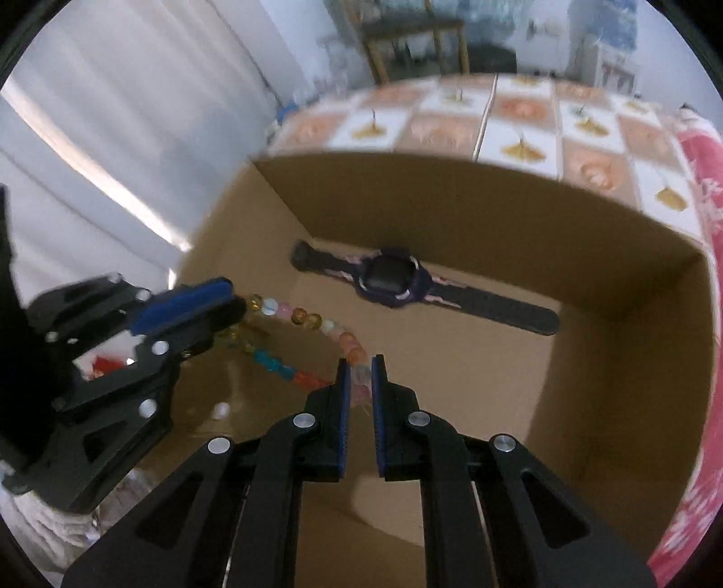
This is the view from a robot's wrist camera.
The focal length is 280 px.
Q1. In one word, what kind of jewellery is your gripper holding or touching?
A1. Bracelet

Q2. How distant is the dark purple wristwatch at (392, 282) from the box at (452, 195) (metres)?
A2. 0.087 m.

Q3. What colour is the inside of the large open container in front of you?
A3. The inside of the container is light brown.

Q4. How much extra distance from the camera does pixel (248, 124) have compared with pixel (143, 415) (metres)?
A4. 1.110 m.

Q5. Need to know if the box at (452, 195) is further from the camera than the dark purple wristwatch at (392, 282).
A5. Nope.

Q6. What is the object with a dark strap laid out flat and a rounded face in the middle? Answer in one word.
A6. Watch

